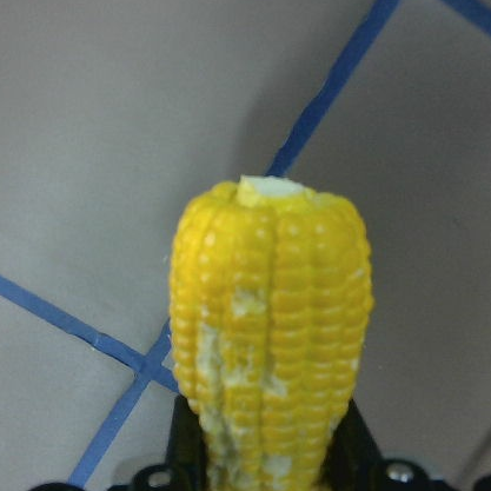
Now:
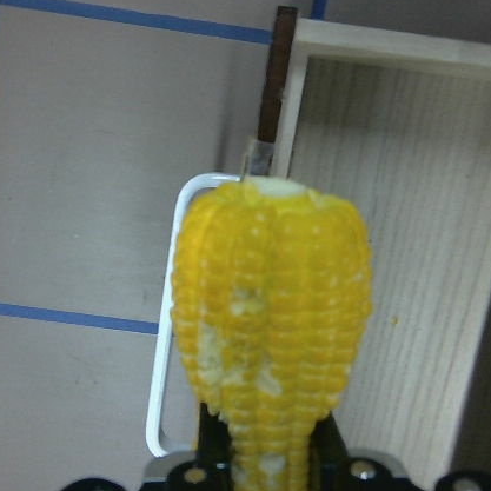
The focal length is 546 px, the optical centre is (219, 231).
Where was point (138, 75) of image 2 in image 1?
out of view
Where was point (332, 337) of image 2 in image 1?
moved
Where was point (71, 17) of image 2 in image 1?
out of view
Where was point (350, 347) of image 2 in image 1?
moved
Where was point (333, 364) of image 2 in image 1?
moved
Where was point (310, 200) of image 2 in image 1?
moved
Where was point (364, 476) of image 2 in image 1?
on the gripper
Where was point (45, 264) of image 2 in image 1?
hidden
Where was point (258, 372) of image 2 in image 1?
moved
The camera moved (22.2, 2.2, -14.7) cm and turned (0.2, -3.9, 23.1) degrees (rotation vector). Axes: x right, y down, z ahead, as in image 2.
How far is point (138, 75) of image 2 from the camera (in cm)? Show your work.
Same point in image 1: out of view, so can't triangulate
Depth ≈ 41.5 cm
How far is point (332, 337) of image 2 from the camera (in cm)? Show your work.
Same point in image 1: it moved, so can't triangulate
Depth ≈ 12.6 cm
